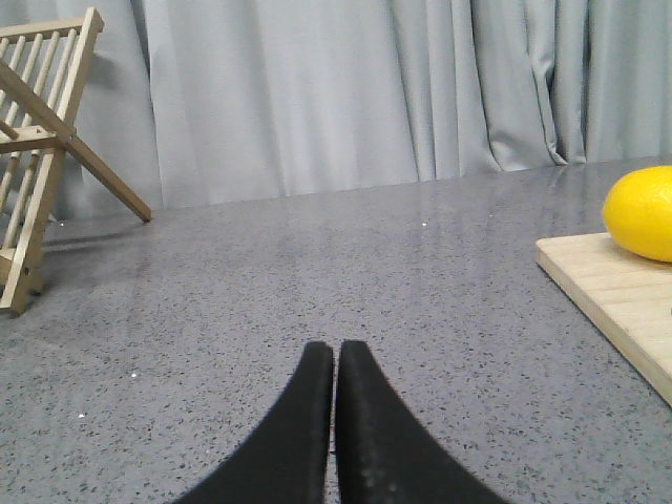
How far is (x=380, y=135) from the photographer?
72.8 cm

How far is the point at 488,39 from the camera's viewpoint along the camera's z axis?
0.686m

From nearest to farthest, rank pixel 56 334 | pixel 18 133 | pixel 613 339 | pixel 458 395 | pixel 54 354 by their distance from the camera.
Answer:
pixel 458 395
pixel 613 339
pixel 54 354
pixel 56 334
pixel 18 133

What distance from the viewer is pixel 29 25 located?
2.070ft

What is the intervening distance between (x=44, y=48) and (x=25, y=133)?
19.3cm

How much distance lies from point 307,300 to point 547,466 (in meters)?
0.218

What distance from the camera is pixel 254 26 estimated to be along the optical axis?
68.5 centimetres

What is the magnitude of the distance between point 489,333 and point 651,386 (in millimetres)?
90

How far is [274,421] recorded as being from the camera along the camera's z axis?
0.253 ft

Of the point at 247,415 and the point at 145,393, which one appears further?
the point at 145,393

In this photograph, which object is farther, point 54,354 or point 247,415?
point 54,354

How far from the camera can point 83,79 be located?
0.578m

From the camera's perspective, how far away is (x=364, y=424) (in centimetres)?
7.7

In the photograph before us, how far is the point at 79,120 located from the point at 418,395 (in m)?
0.622

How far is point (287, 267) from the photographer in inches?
18.63

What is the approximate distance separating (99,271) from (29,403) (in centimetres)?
23.2

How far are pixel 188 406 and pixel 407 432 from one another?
0.798ft

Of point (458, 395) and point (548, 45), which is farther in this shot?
point (548, 45)

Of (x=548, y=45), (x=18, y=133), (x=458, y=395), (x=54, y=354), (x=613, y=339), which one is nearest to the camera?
(x=458, y=395)

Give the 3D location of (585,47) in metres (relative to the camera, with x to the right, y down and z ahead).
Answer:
(0.326, -0.240, 0.684)

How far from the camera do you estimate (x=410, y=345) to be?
0.321m

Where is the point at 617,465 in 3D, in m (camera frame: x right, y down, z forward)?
(0.116, 0.097, 0.215)

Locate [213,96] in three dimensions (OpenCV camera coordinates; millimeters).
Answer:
(-165, -181, 696)
